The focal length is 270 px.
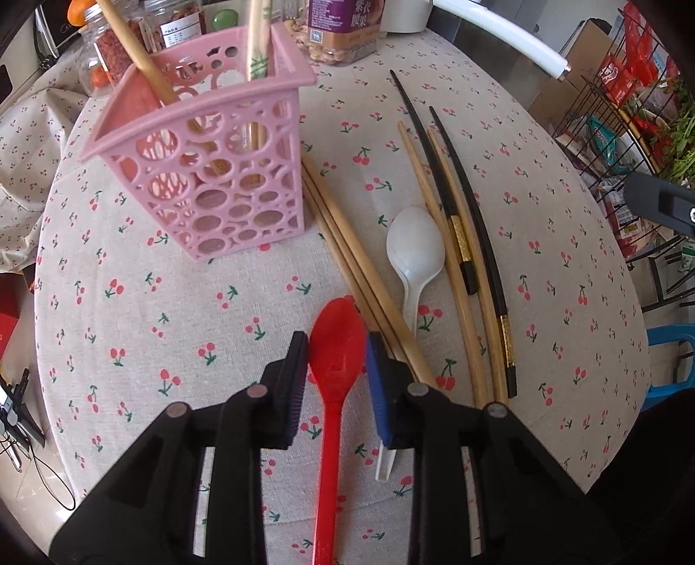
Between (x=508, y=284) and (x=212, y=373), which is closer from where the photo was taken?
(x=212, y=373)

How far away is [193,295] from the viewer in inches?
5.28

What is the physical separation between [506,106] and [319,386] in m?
0.36

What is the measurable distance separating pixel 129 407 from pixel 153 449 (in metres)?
0.10

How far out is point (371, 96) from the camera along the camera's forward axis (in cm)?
20.5

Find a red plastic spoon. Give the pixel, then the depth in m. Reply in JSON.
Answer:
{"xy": [333, 356], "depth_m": 0.115}

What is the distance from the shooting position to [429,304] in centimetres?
14.2

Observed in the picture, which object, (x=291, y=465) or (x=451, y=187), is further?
(x=451, y=187)

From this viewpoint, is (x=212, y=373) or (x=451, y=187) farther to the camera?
(x=451, y=187)

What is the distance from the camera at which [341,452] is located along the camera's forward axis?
11.2cm

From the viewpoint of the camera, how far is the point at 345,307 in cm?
12.5

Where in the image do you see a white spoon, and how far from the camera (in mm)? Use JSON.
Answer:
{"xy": [414, 257], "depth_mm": 136}

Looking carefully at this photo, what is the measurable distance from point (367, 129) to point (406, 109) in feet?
0.18

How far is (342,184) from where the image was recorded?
16.6cm

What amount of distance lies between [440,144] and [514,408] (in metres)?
0.20

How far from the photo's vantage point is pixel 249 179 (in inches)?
3.91

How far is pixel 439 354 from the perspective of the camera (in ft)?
0.44

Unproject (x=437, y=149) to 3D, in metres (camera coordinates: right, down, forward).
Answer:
(0.079, -0.097, 0.183)

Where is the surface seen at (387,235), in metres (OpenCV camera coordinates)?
(0.030, -0.021, 0.150)

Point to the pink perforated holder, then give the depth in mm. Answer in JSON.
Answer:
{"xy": [208, 173], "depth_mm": 85}
